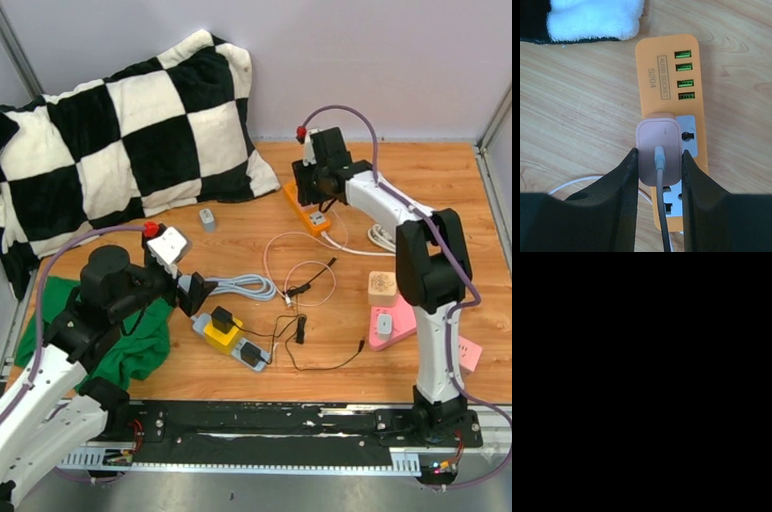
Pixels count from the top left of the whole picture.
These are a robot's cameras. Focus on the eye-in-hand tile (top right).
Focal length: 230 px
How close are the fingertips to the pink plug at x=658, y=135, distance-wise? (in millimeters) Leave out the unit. 19
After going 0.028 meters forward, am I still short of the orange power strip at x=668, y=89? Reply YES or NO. YES
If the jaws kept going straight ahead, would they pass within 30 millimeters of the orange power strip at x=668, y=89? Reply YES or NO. YES
